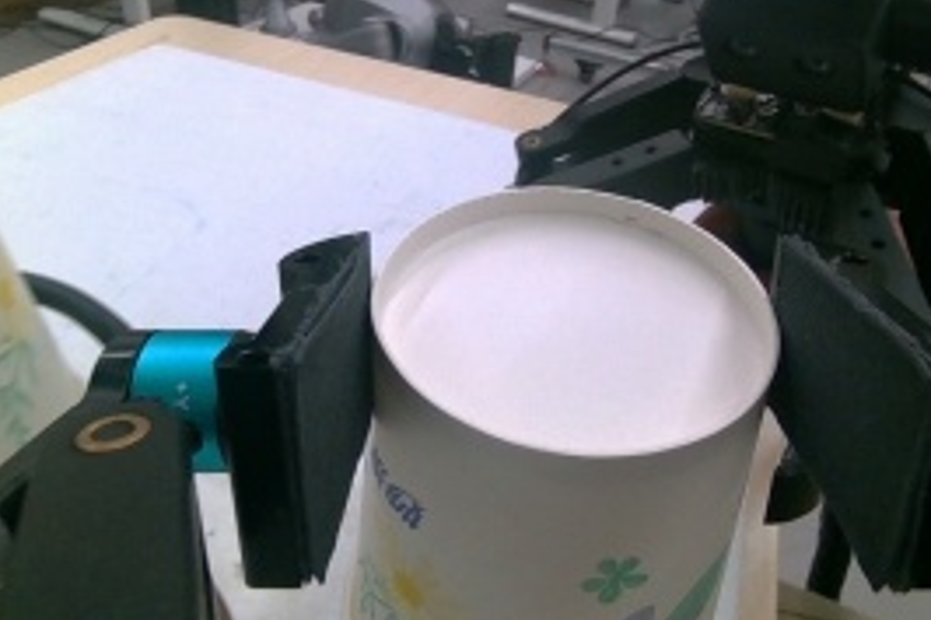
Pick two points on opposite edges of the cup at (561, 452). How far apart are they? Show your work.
Physical size ≈ 4.5 cm
Opposite edges: (372, 437), (748, 468)
Size in the image = √((748 − 372)² + (468 − 437)²) = 377 px
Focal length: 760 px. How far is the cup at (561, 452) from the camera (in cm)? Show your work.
Distance = focal length × physical size ÷ size in the image = 760 × 4.5 ÷ 377 = 9.1 cm
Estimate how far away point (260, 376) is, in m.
0.071
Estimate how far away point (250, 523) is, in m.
0.076
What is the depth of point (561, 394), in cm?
8.6
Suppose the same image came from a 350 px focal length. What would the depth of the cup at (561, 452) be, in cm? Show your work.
Distance = focal length × physical size ÷ size in the image = 350 × 4.5 ÷ 377 = 4.2 cm
